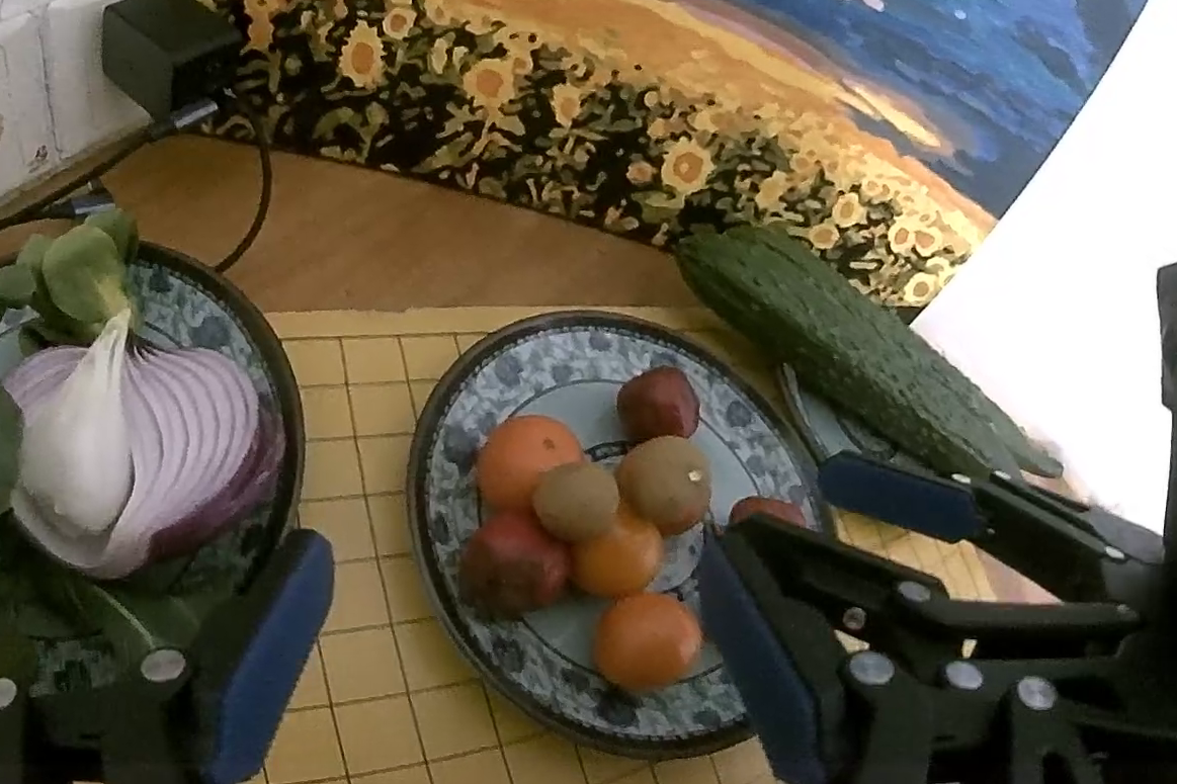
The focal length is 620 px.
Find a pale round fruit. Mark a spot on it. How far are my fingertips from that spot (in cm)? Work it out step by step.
Where the fingertips would meet: pixel (510, 538), depth ≈ 13.1 cm
Pale round fruit: pixel (575, 498), depth ≈ 16.7 cm
Ahead = object depth - fingertip depth = 16.7 - 13.1 = 3.6 cm
Right of the fingertips ≈ 1.8 cm
Down from the fingertips ≈ -0.2 cm
Straight-line distance = sqrt(ahead^2 + right^2 + down^2) = sqrt(3.6^2 + 1.8^2 + (-0.2)^2) = 4.0 cm
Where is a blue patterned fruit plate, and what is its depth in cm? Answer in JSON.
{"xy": [186, 306], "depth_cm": 20.6}
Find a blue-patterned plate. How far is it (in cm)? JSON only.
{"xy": [564, 365], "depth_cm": 24.8}
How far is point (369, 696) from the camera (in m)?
0.162
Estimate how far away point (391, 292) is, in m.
0.263
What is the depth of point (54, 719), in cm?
5.7
